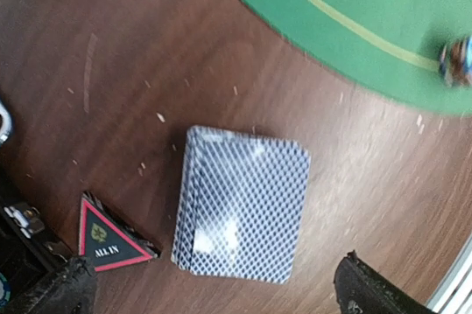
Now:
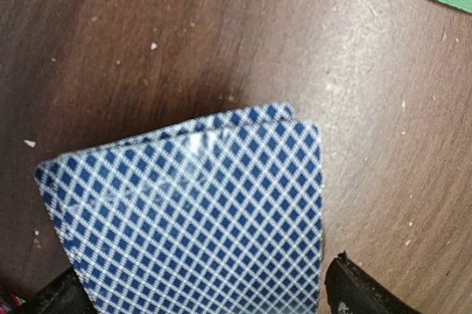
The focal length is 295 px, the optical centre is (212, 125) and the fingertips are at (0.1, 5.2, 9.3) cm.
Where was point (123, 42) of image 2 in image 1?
[221, 83]
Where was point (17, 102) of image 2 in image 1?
[160, 96]
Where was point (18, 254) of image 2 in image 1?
[121, 178]
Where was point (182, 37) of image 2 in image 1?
[249, 89]
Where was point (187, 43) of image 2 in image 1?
[250, 92]
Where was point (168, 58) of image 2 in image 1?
[240, 97]
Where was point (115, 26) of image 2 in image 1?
[219, 75]
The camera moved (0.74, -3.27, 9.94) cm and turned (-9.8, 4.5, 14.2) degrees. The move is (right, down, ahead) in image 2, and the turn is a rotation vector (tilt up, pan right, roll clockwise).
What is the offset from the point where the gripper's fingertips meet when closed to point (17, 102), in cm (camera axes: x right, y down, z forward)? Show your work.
Same point in image 1: (160, 96)
Lens distortion: too large to triangulate
Estimated depth ≈ 8.2 cm
Right of the camera ≈ -6.4 cm
Down from the camera ≈ -0.8 cm
Offset = (right, down, depth) - fingertips = (-6.4, -0.8, 8.2) - (0.1, 5.2, 9.3) = (-6.5, -6.0, -1.1) cm
Between the fingers? no
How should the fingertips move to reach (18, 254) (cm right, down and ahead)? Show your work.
Same point in image 1: (121, 178)
Lens distortion: too large to triangulate
Estimated depth ≈ 9.2 cm
Right of the camera ≈ -7.7 cm
Down from the camera ≈ 5.1 cm
Offset = (right, down, depth) - fingertips = (-7.7, 5.1, 9.2) - (0.1, 5.2, 9.3) = (-7.8, -0.1, -0.1) cm
Between the fingers? no
